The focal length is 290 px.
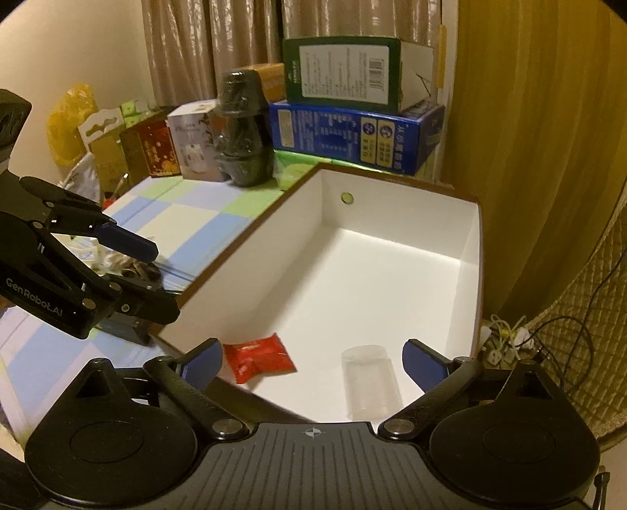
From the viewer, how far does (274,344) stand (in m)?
0.315

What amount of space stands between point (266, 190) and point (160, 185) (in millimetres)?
306

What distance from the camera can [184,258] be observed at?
455mm

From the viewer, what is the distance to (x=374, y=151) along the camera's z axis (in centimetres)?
42.7

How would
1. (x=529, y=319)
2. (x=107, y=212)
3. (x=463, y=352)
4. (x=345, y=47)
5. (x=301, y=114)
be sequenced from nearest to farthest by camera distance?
(x=463, y=352), (x=345, y=47), (x=301, y=114), (x=107, y=212), (x=529, y=319)

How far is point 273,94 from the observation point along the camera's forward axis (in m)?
0.486

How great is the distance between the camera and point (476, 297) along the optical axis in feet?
0.774

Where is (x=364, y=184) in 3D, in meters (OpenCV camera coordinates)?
(0.076, -0.126, 0.412)

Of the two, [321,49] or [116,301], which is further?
[321,49]

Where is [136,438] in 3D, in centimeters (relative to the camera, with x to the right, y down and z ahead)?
(-3.7, 3.5, 4.6)

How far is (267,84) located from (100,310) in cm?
50.8

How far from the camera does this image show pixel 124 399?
0.190 ft

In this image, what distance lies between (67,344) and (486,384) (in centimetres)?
50.6

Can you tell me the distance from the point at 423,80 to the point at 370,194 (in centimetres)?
28.1

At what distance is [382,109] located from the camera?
1.251 feet

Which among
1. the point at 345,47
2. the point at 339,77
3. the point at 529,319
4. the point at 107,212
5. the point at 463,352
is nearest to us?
the point at 463,352

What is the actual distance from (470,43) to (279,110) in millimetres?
406

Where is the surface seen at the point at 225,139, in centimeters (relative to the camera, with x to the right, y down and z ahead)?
(-17.7, -26.7, 53.9)

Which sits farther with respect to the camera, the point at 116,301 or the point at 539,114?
the point at 539,114

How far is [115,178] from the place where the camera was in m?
1.100

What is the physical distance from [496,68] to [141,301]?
0.662m

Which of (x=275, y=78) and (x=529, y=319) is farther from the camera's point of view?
(x=529, y=319)

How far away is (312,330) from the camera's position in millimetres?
345
